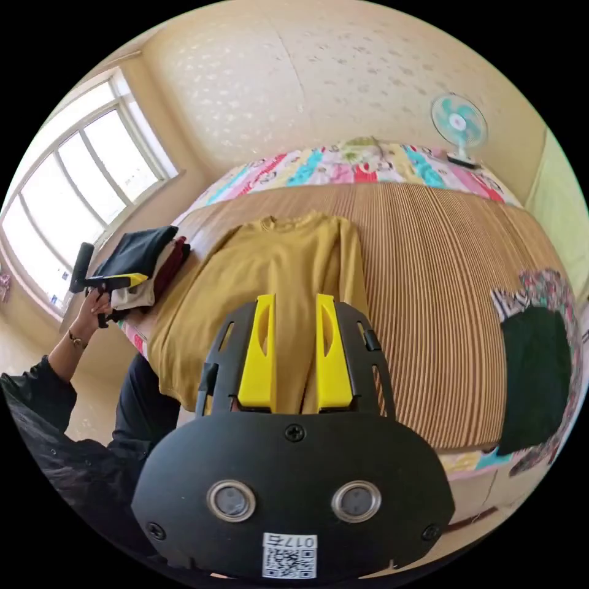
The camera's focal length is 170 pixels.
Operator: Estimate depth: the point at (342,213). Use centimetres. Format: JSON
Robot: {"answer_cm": 45.5}
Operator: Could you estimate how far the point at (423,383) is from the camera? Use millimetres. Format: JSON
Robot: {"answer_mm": 192}
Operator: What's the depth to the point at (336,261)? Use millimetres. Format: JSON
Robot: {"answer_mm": 334}
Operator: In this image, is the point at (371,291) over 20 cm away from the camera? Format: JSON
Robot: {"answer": true}
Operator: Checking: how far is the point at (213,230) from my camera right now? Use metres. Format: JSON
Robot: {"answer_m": 0.638}
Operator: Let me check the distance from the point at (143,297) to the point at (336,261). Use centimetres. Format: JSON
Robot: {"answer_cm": 58.7}
